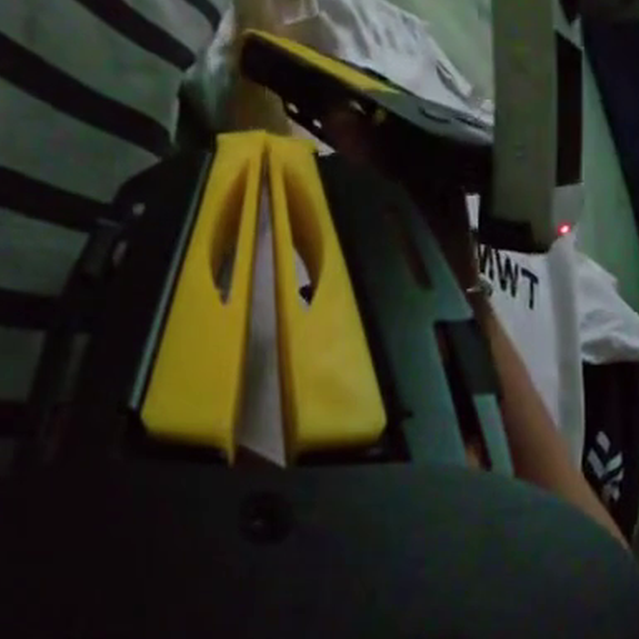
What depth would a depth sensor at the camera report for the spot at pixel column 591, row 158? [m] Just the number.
1.141
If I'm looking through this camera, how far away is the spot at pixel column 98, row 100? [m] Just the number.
0.175
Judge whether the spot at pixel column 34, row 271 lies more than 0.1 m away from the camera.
yes
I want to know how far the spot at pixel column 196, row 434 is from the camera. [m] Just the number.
0.069
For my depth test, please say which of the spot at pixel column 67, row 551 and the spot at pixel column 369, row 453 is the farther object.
spot at pixel column 369, row 453
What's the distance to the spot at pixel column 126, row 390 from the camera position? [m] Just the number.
0.070
